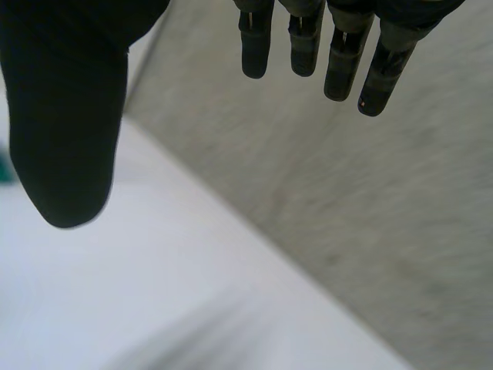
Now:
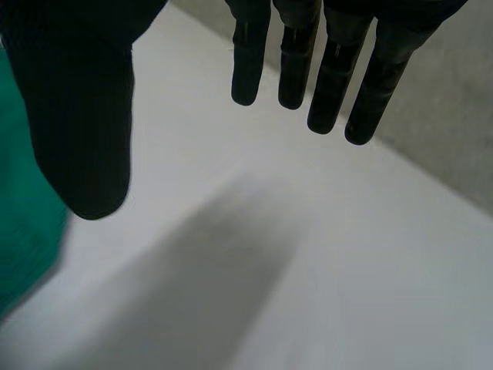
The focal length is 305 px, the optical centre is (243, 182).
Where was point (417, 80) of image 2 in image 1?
[361, 250]
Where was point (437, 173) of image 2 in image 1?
[383, 336]
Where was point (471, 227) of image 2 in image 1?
out of view
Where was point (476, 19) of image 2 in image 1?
[400, 212]
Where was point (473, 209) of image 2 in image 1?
out of view
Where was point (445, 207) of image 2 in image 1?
out of view
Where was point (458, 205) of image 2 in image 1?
out of view
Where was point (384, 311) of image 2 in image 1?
out of view
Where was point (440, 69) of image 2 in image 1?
[378, 244]
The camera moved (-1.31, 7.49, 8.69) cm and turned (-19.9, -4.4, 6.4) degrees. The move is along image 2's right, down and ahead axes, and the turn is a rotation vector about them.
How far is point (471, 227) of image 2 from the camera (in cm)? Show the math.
Same point in image 1: out of view, so can't triangulate
Depth ≈ 52.9 cm
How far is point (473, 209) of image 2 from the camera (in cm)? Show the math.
Same point in image 1: out of view, so can't triangulate
Depth ≈ 56.6 cm
